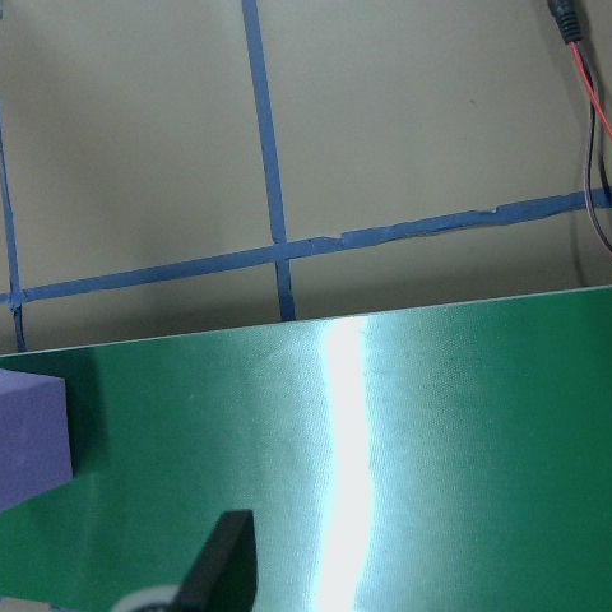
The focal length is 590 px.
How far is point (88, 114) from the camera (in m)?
0.420
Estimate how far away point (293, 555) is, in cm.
27.4
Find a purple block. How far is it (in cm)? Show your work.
Position in the image: (23, 451)
Opposite edges: (24, 374), (24, 500)
Size in pixels = 500 − 374 = 126 px
Real size ≈ 6.9 cm
Depth = focal length × real size / size in pixels = 590 × 6.9 / 126 = 32.3 cm
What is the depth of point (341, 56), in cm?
33.6
